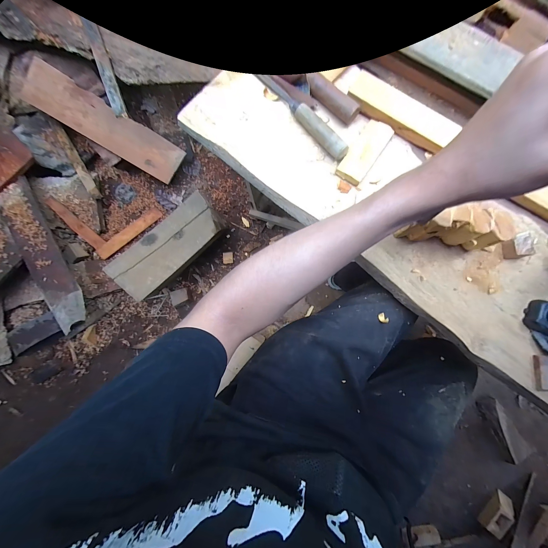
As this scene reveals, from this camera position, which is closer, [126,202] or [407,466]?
[407,466]

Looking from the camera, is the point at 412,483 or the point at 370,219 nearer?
the point at 370,219

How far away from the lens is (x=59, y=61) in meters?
0.869

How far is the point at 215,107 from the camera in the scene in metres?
0.433

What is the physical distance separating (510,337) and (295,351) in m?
0.364

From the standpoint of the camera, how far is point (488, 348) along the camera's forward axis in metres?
0.395

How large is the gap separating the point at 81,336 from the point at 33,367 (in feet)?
0.927

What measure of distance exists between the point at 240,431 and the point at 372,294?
0.328m

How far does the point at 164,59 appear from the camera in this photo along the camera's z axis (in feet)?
2.480

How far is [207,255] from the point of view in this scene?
1.030 meters

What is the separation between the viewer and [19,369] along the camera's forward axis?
3.313ft

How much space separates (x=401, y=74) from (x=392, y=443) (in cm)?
67.0

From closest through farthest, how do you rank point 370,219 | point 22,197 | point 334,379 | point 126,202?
point 370,219 < point 334,379 < point 22,197 < point 126,202

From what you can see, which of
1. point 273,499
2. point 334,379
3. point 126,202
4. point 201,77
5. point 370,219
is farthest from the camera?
point 126,202

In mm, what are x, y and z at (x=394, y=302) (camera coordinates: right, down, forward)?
(225, 52, 438)

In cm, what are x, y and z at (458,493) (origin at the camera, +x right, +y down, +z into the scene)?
(74.7, 88.8, 94.9)

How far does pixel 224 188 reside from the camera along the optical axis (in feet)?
3.453

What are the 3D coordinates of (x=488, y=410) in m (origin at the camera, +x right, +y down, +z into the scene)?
(0.863, 0.550, 0.944)

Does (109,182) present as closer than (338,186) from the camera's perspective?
No

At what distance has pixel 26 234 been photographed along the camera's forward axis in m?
0.814

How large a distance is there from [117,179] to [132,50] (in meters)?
0.487

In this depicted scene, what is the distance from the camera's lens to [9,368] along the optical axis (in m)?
0.985

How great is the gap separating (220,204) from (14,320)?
95.9cm
